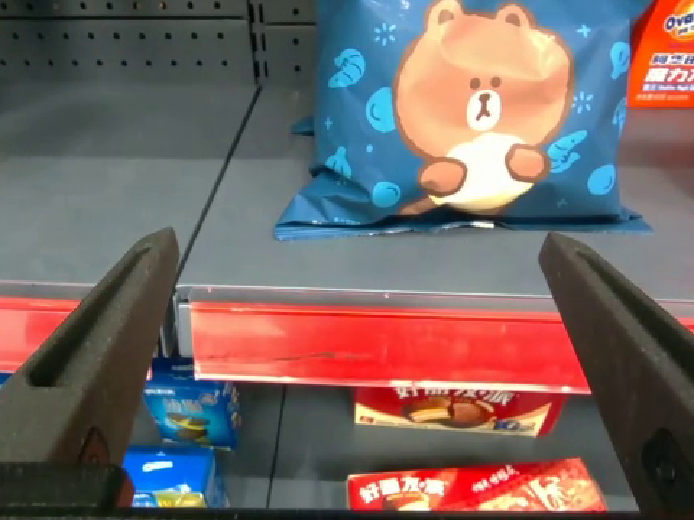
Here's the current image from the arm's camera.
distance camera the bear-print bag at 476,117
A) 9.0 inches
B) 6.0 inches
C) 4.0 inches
A)
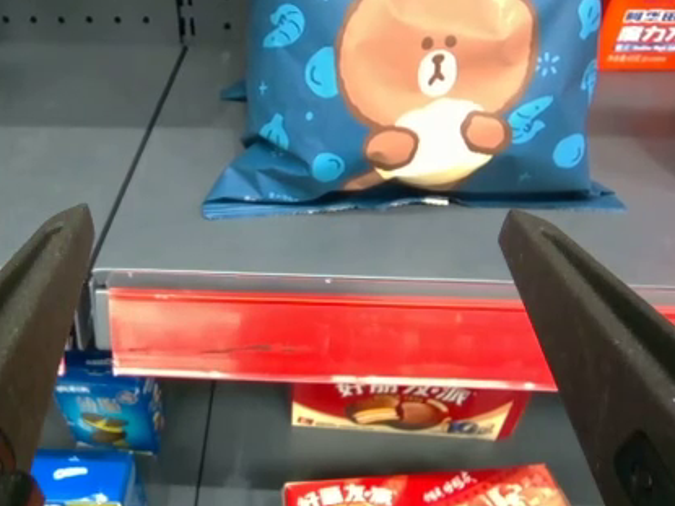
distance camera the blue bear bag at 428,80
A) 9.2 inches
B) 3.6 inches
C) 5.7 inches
A)
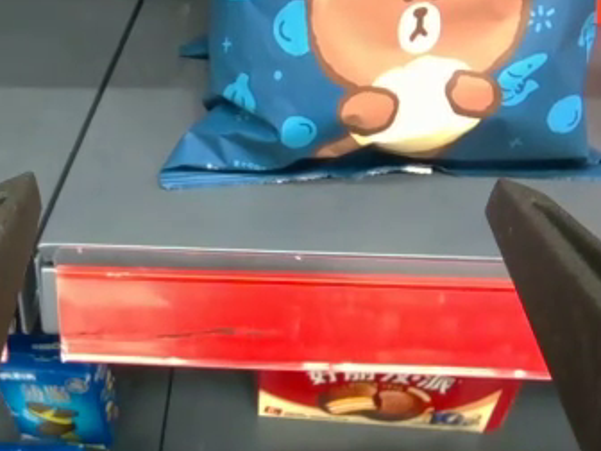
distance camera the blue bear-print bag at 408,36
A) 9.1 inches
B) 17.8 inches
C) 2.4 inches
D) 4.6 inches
A)
